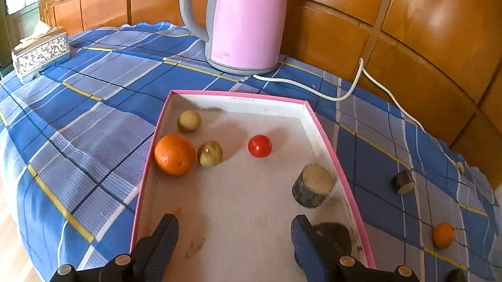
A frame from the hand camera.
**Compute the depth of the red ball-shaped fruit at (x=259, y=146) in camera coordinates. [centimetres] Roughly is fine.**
roughly 22 cm

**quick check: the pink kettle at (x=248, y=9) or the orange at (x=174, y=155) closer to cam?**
the orange

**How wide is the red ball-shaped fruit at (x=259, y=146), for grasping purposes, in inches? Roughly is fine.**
roughly 1 in

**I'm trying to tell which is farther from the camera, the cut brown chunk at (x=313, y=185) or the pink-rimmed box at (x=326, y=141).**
the pink-rimmed box

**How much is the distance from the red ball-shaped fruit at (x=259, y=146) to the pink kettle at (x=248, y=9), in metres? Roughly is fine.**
roughly 0.23 m

